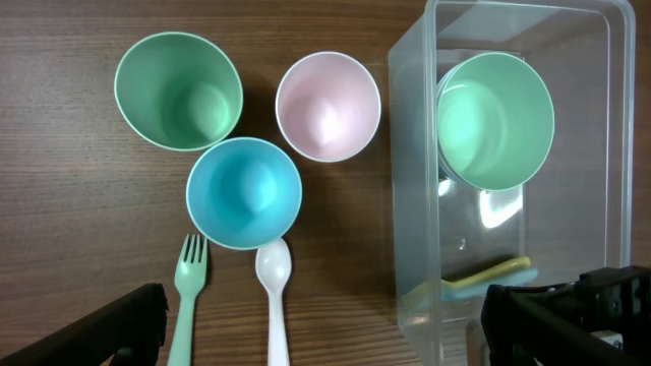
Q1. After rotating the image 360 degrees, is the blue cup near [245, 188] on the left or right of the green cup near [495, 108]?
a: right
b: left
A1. b

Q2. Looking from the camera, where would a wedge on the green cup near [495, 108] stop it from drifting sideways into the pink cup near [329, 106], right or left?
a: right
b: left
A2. b

